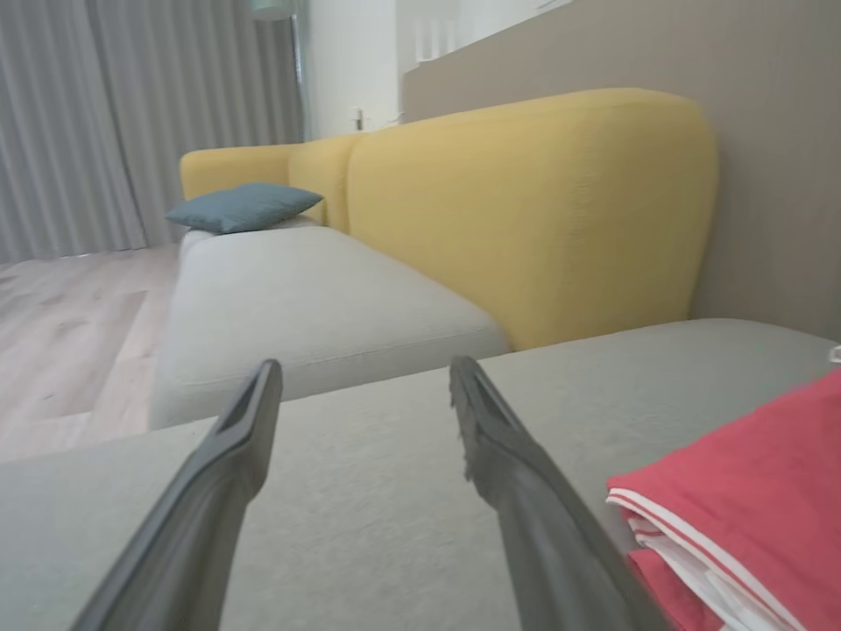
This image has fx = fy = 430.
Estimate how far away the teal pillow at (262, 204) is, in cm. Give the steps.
True size: about 58.1 cm
Endpoints: (176, 222), (317, 194)
Size in pixels = sqrt((317 - 176)^2 + (222 - 194)^2) = 144 px
Distance = focal length * true size / size in pixels = 430 * 58.1 / 144 = 173.5 cm
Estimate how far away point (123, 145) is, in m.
3.124
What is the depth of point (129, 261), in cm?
292.9
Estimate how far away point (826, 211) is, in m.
0.553
